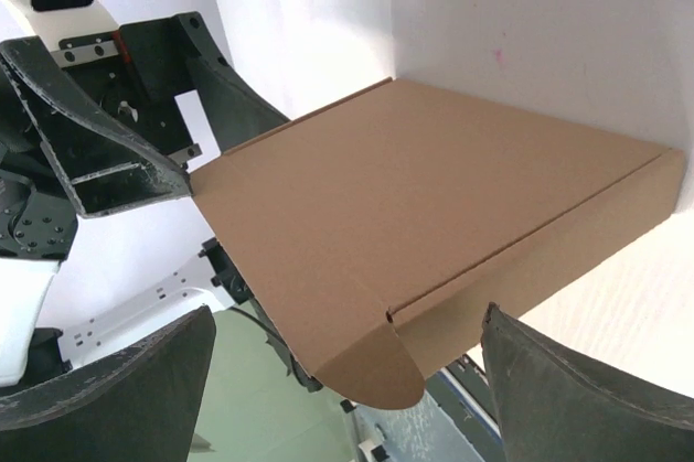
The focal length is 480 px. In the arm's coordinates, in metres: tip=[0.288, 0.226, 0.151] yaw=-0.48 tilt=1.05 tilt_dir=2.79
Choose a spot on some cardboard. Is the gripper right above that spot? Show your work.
Cardboard: pixel (430, 203)
Spot straight below the gripper: (351, 315)
Error right in the image ≈ -0.032 m (as if seen from straight overhead; perspective puts the point's pixel right of the landing spot)
Error up in the image ≈ -0.010 m (as if seen from straight overhead; perspective puts the point's pixel above the landing spot)
Image right, in the arm's axes = (cos(yaw), sin(yaw)) = (cos(-0.48), sin(-0.48)) = (0.887, -0.462)
Image up, in the arm's axes = (-sin(yaw), cos(yaw)) = (0.462, 0.887)
Move = error right · image right + error up · image up = -0.032 · (0.887, -0.462) + (-0.010) · (0.462, 0.887) = (-0.033, 0.006) m
Target = tip + move = (0.288, 0.226) + (-0.033, 0.006) = (0.255, 0.232) m
Distance to move = √((-0.033)² + 0.006²) = 0.034 m
Lined up (within 0.02 m)? 0.034 ≥ 0.02, so no
